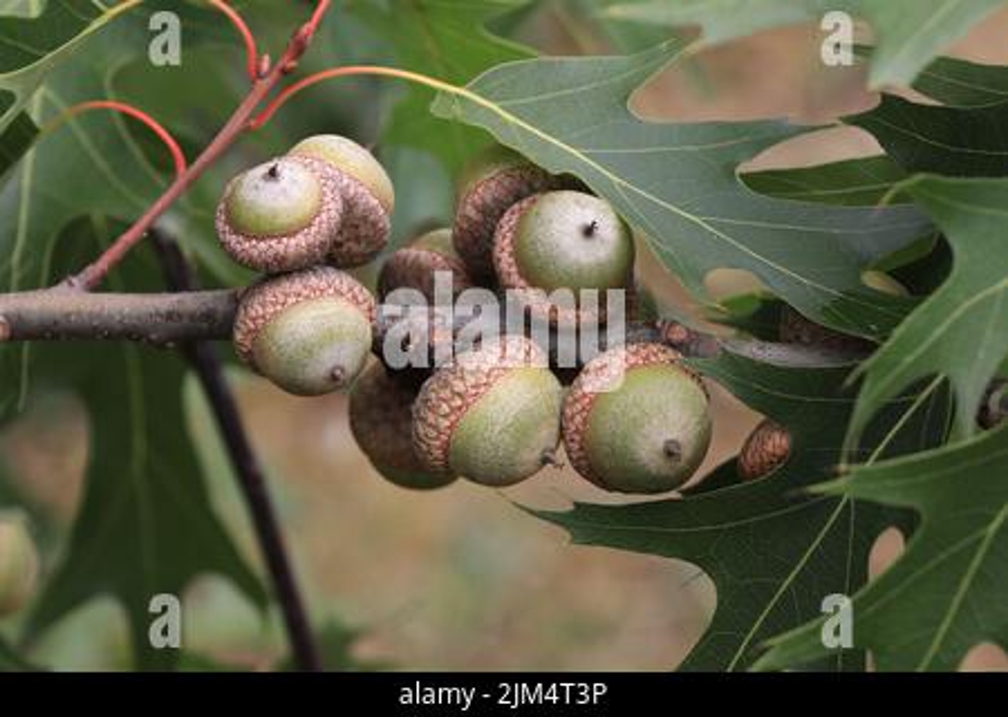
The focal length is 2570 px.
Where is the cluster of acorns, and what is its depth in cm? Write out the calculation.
Pixel: (487, 379)
Opposite edges: (218, 209), (706, 447)
Apparent span = sqrt((706 - 218)^2 + (447 - 209)^2) = 543 px
Physical span: about 7.0 cm
Distance from the camera = focal length * physical span / apparent span = 2570 * 7.0 / 543 = 33.1 cm
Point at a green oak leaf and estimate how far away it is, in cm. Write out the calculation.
Pixel: (688, 184)
Opposite edges: (482, 77), (908, 301)
Apparent span = sqrt((908 - 482)^2 + (301 - 77)^2) = 481 px
Physical span: about 6.4 cm
Distance from the camera = focal length * physical span / apparent span = 2570 * 6.4 / 481 = 34.2 cm
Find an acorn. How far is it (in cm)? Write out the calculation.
Pixel: (489, 413)
Opposite edges: (424, 464), (549, 370)
Apparent span = sqrt((549 - 424)^2 + (464 - 370)^2) = 156 px
Physical span: about 2.0 cm
Distance from the camera = focal length * physical span / apparent span = 2570 * 2.0 / 156 = 32.9 cm
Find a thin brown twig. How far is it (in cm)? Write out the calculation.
Pixel: (245, 467)
Opposite edges: (155, 229), (316, 668)
Apparent span = sqrt((316 - 155)^2 + (668 - 229)^2) = 468 px
Physical span: about 8.0 cm
Distance from the camera = focal length * physical span / apparent span = 2570 * 8.0 / 468 = 43.9 cm
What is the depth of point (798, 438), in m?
0.334
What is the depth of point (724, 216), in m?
0.339
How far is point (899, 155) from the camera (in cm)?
34.3
